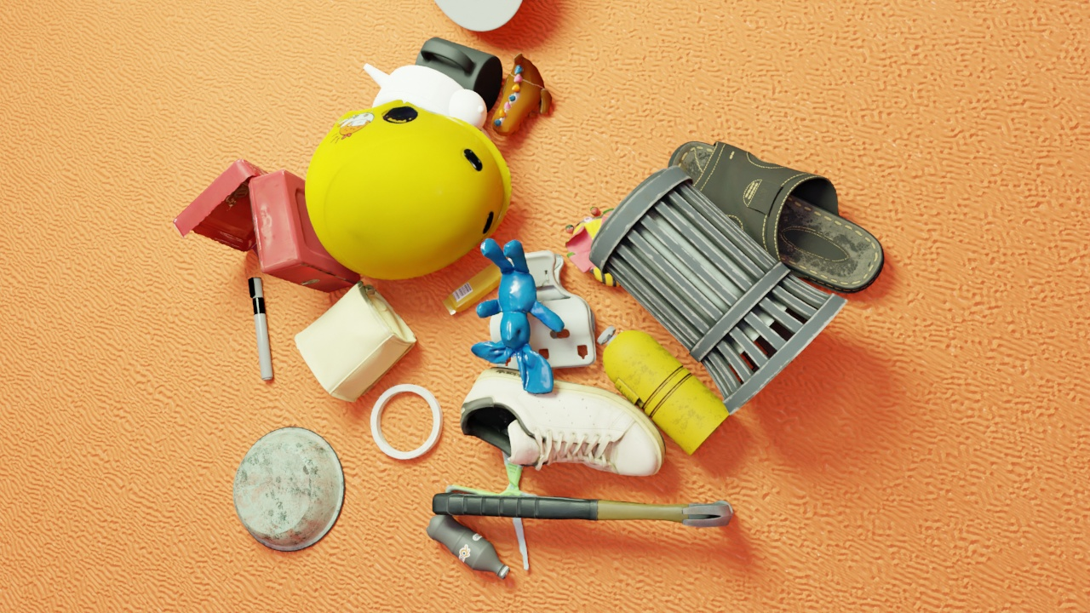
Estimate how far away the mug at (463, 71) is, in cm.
98.0
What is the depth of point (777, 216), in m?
0.839
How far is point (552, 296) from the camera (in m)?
0.901
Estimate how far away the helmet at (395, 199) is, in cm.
90.5
